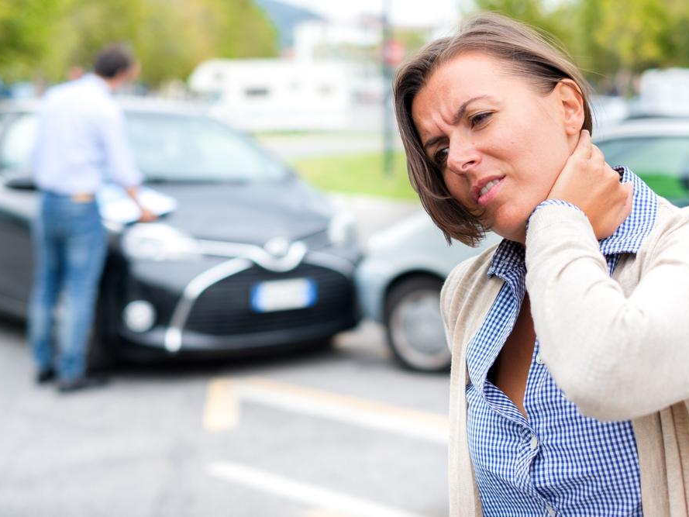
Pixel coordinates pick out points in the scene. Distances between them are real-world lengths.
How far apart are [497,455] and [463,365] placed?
16 centimetres

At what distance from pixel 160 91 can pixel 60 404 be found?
204ft

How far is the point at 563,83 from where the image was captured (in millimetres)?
1309

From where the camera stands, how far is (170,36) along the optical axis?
2175 inches

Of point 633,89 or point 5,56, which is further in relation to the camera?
point 633,89

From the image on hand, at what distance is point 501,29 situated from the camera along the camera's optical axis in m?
1.36

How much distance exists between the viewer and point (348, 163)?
846 inches

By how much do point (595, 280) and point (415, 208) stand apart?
491 inches

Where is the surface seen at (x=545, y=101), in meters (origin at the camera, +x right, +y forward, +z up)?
(0.28, 1.29, 0.22)

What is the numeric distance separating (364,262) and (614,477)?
15.4ft

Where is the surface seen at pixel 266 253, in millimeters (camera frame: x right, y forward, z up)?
(-469, 5530, 33)

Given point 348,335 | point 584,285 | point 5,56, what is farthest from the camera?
point 5,56

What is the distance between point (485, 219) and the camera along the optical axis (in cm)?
137

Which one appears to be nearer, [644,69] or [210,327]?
[210,327]

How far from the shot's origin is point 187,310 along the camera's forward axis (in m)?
5.36

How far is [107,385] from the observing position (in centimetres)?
549

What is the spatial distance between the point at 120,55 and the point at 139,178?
2.89ft

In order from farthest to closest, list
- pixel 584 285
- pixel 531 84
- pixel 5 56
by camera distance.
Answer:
pixel 5 56
pixel 531 84
pixel 584 285

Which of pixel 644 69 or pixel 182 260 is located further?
pixel 644 69

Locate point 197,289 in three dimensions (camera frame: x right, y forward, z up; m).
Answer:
(-0.86, 5.35, -0.18)

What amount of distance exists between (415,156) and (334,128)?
4355cm

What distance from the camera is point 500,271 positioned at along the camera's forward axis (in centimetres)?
141

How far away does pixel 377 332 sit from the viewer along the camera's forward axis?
6.88 meters
